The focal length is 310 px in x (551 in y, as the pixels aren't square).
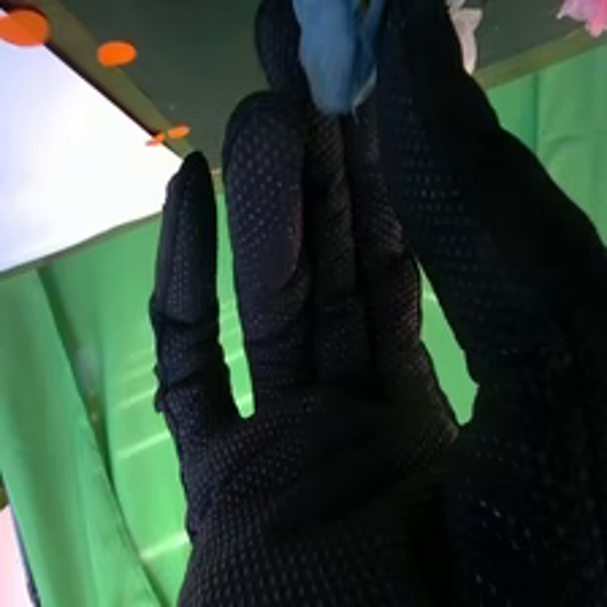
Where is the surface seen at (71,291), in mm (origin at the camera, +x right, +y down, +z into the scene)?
(-633, -15, 818)

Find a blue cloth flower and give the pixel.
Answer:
(340, 55)

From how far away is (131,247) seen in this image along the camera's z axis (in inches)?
32.58

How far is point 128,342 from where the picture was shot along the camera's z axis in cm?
84.5

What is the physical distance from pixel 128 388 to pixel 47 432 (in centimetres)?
22.3

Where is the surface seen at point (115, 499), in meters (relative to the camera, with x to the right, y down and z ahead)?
(-0.545, 0.319, 0.864)

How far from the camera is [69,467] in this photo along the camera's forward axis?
0.85 m

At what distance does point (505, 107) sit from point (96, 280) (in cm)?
118.5

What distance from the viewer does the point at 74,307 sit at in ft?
2.69

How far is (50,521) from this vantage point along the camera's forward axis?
0.85 meters

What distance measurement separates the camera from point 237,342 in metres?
0.86

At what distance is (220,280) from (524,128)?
0.91 metres

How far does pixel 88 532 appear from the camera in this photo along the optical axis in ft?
2.84

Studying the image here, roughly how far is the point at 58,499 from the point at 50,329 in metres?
0.27

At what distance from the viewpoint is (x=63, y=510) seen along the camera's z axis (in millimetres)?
855
